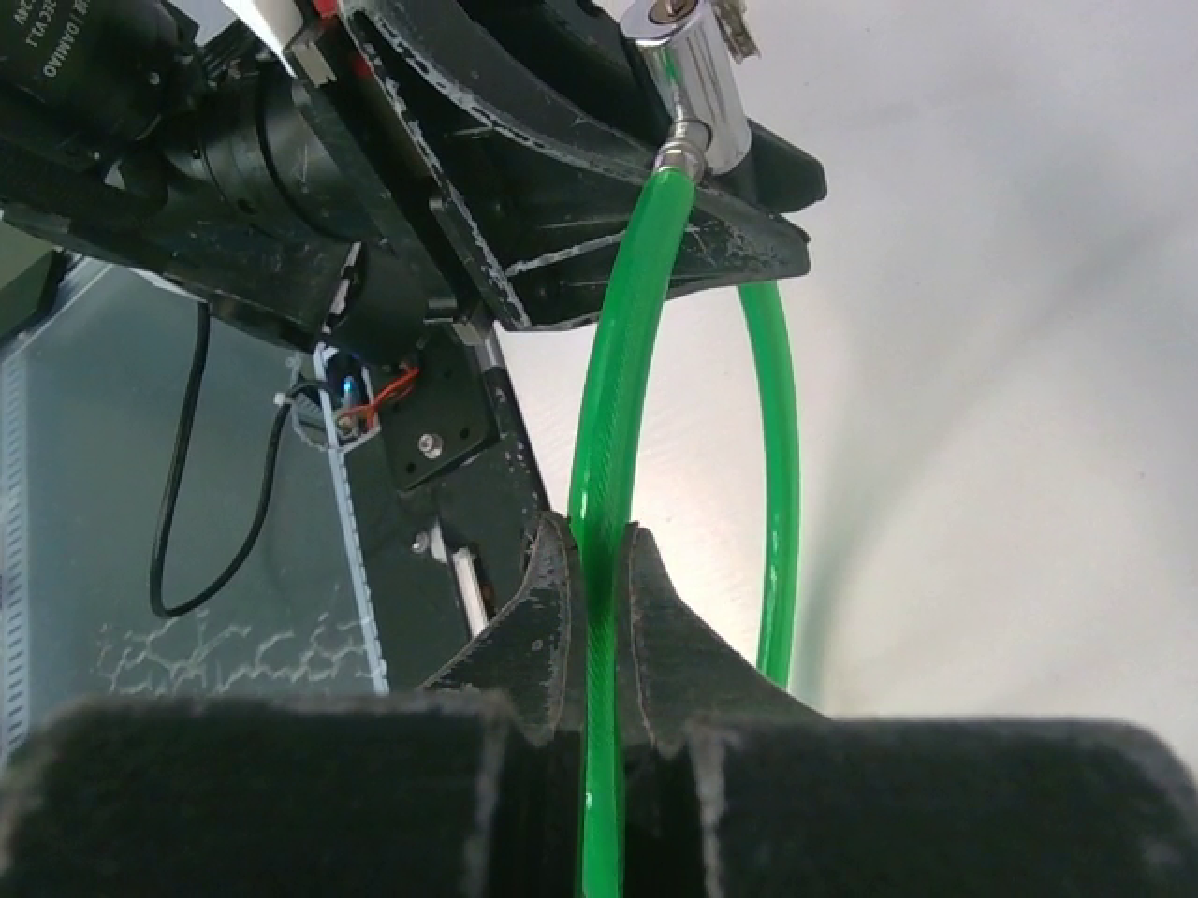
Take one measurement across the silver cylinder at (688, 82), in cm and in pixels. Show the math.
Physical span ≈ 1.8 cm
Endpoints: (661, 98), (729, 59)
Span in the image = √((729 - 661)² + (98 - 59)²) = 78 px
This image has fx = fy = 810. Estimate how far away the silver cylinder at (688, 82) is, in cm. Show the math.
Depth = focal length · physical span / span in the image = 810 · 1.8 / 78 = 18.7 cm
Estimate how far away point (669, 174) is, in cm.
17.5
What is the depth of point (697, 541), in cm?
36.2
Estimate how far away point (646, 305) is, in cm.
15.8
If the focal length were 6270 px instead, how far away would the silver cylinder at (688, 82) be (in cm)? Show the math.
Depth = focal length · physical span / span in the image = 6270 · 1.8 / 78 = 144.7 cm
